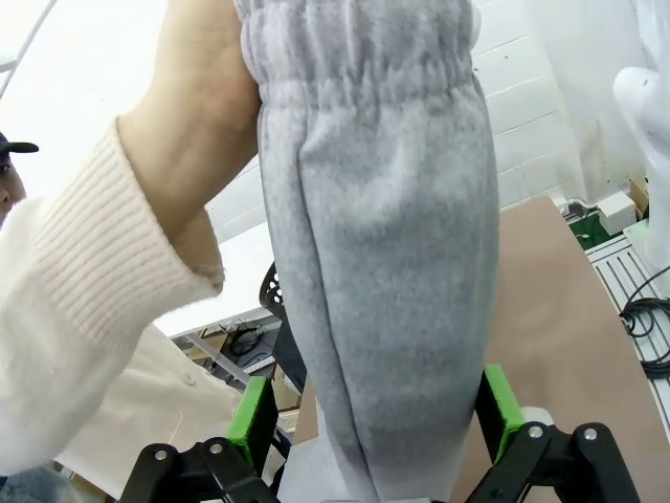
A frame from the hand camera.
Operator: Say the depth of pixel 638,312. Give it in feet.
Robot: 1.9 feet
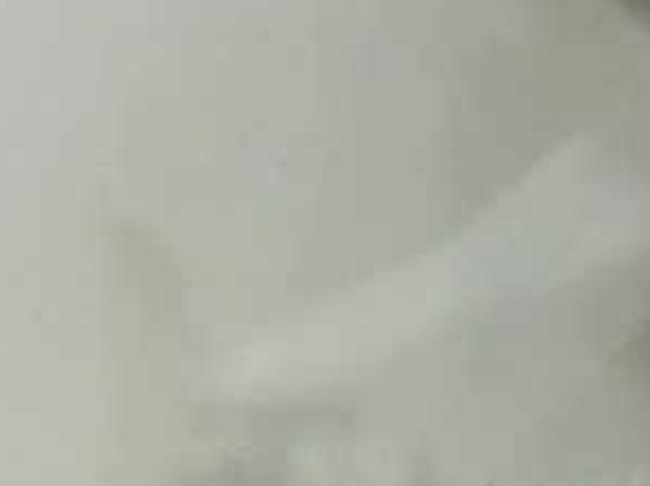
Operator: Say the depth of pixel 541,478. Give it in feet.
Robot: 1.3 feet
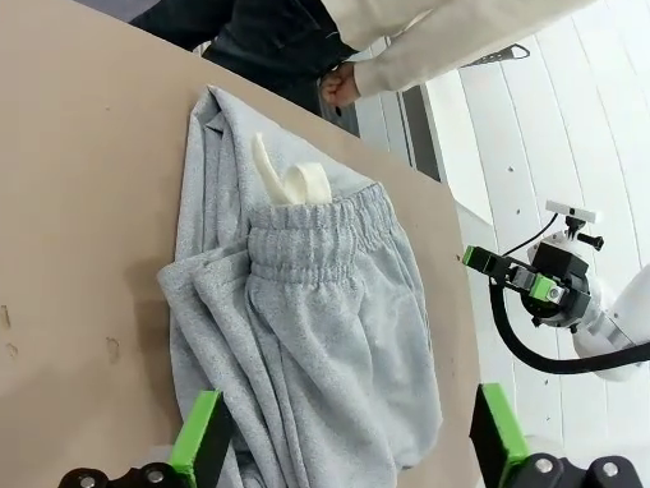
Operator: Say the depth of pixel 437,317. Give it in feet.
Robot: 2.2 feet
